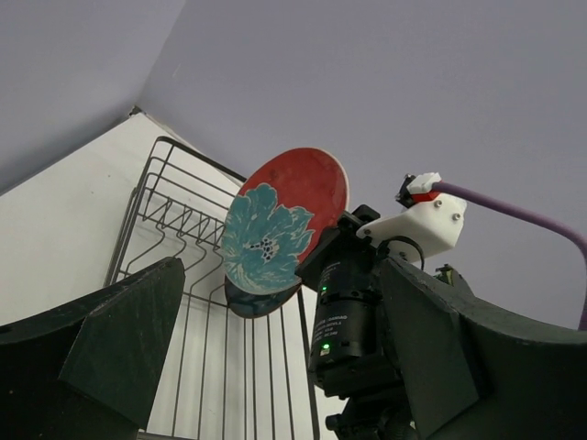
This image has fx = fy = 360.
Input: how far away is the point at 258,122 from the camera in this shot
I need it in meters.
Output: 0.739 m, roughly.
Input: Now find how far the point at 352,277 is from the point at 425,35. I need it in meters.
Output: That's roughly 0.518 m.
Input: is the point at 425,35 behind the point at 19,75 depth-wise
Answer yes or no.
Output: yes
